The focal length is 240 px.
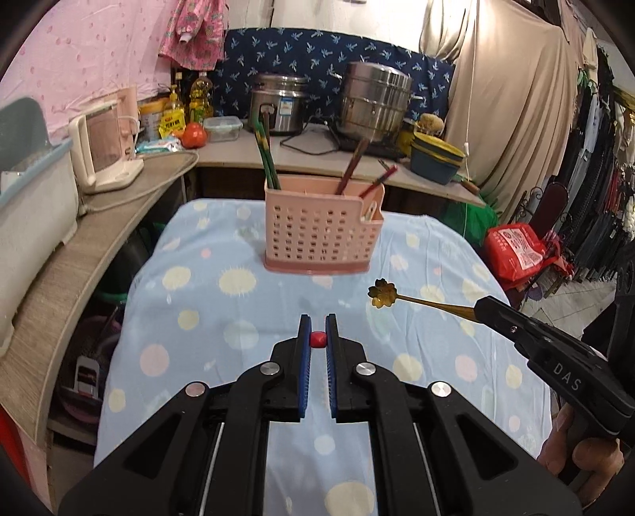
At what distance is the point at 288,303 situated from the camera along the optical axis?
36.2 centimetres

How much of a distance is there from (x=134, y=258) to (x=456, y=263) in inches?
31.85

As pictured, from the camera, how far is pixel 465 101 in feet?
2.75

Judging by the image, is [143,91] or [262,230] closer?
[262,230]

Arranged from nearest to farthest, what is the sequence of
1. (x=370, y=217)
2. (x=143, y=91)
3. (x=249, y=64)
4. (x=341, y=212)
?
(x=341, y=212)
(x=370, y=217)
(x=143, y=91)
(x=249, y=64)

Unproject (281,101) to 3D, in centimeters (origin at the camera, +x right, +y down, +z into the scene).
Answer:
(-13.9, -60.4, 79.5)

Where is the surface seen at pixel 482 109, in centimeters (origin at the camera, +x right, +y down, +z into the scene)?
(83.3, -75.2, 85.9)

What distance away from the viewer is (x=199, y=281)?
1.188ft

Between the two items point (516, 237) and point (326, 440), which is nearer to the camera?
point (326, 440)

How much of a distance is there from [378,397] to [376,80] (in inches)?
36.69

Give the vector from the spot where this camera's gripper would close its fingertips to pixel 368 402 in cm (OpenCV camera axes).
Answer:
(1.6, 1.1, -6.4)

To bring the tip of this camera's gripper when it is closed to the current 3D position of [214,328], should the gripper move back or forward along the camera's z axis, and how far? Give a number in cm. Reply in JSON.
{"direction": "forward", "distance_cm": 17.7}

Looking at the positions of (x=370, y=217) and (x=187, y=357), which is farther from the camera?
(x=370, y=217)

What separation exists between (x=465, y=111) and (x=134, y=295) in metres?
1.41

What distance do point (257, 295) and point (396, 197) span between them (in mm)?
746

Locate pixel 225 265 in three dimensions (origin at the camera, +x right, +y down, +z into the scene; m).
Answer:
(-0.158, 0.013, 0.397)

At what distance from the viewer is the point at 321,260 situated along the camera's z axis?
0.40 meters

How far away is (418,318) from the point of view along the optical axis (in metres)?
0.37

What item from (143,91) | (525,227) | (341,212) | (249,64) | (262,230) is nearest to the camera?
(341,212)

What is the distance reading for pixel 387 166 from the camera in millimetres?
823

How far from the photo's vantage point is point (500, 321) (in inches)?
4.89

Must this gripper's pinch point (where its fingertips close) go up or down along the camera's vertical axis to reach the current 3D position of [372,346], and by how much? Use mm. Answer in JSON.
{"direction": "down", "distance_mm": 91}

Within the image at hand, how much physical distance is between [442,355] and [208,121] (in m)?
1.04

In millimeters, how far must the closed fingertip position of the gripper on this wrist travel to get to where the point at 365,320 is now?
244

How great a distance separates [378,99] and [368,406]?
0.93 metres

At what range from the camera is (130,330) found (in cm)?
26.9

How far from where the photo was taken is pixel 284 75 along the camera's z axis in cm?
76.3
